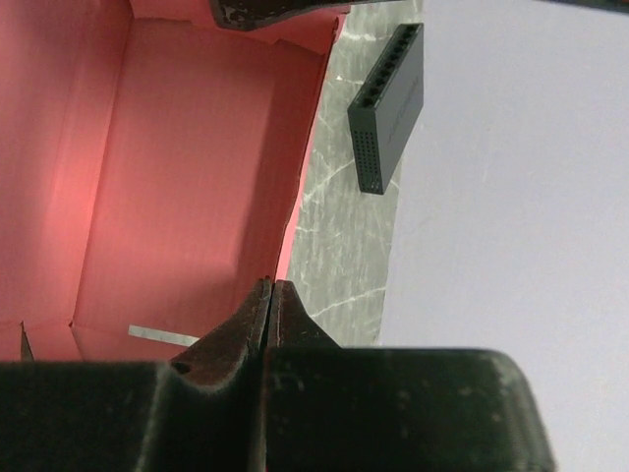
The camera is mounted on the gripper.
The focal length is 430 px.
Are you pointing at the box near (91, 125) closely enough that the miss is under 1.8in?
no
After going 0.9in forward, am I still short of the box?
yes
